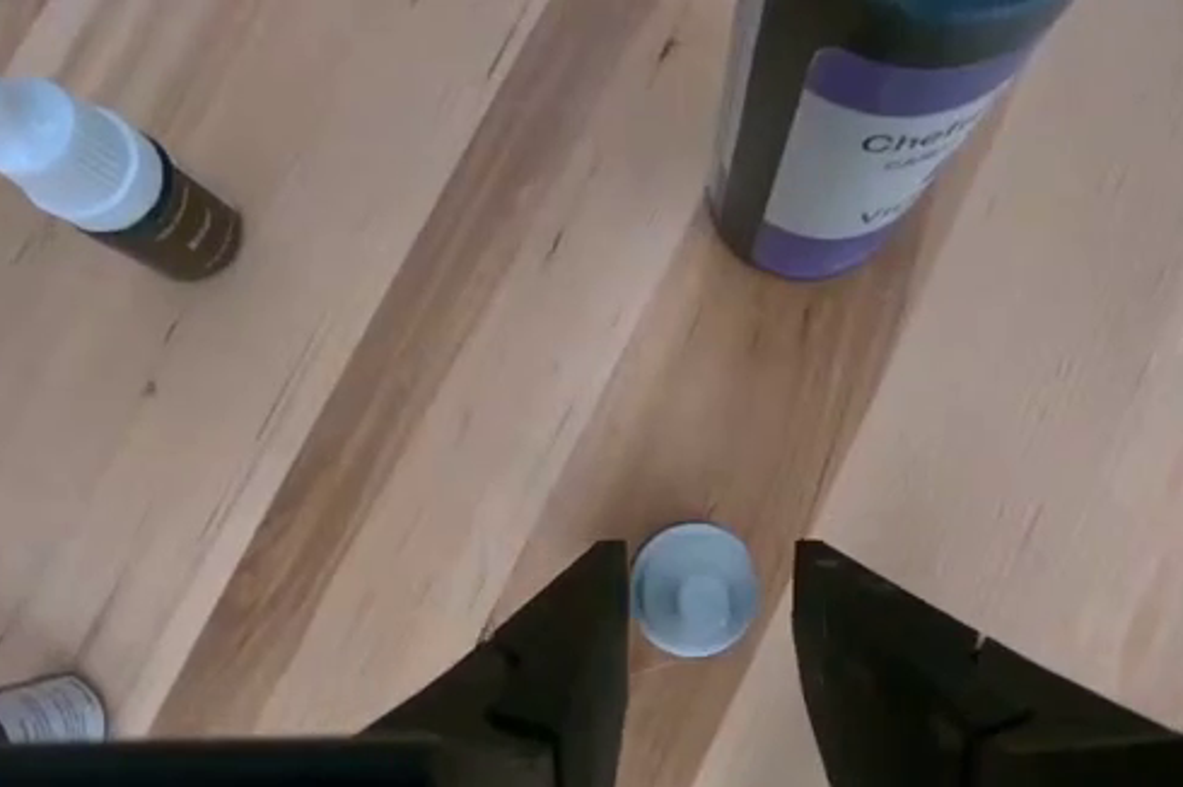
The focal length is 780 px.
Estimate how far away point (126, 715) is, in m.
0.134
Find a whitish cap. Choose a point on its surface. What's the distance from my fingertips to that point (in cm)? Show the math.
Where the fingertips would meet: pixel (717, 569), depth ≈ 10.9 cm
Whitish cap: pixel (694, 592), depth ≈ 9.9 cm
Forward = object depth - fingertip depth = 9.9 - 10.9 = -1.0 cm
Right of the fingertips ≈ -0.4 cm
Down from the fingertips ≈ 0.1 cm
Distance = sqrt(forward^2 + right^2 + down^2) = sqrt((-1.0)^2 + (-0.4)^2 + 0.1^2) = 1.1 cm
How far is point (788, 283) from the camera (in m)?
0.143
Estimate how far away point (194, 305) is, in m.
0.144
